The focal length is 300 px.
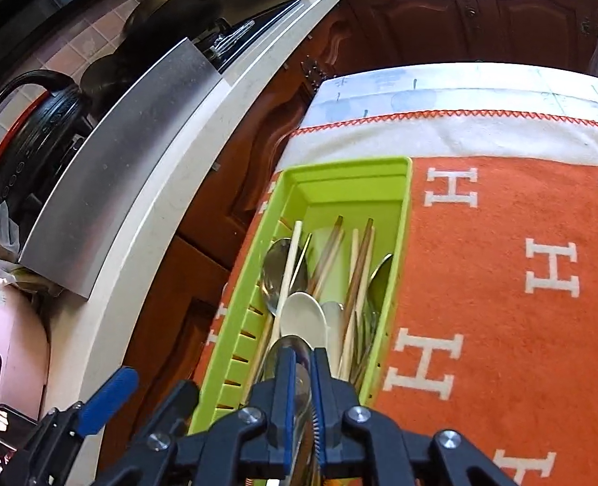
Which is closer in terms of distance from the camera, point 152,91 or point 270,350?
point 270,350

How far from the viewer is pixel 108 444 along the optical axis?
0.692 ft

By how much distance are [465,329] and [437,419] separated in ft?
0.205

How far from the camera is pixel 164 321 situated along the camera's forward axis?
0.293 metres

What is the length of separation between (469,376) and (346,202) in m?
0.181

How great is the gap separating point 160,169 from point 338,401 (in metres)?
0.306

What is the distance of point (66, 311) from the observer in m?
0.274

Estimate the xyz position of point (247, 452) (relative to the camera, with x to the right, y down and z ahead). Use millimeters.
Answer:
(-13, 53, 60)

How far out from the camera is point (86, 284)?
0.244 metres

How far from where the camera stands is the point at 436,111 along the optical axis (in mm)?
278

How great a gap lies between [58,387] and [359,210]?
367 mm

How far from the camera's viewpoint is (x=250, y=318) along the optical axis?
0.734 feet

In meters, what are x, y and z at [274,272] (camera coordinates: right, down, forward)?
(-0.019, 0.024, 0.232)

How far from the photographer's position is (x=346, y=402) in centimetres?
8.0

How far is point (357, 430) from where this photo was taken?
2.58 inches

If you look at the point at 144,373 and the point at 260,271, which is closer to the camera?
the point at 260,271

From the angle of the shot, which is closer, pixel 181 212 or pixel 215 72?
pixel 181 212

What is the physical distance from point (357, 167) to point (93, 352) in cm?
28.0

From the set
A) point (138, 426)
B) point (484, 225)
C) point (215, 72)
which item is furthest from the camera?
point (215, 72)

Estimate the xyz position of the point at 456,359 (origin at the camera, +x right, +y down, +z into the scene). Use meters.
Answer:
(0.103, 0.072, 0.160)

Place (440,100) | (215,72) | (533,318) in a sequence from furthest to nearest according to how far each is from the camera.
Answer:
(215,72) > (440,100) > (533,318)

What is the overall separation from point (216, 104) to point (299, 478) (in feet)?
1.246

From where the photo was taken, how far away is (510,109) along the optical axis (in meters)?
0.239
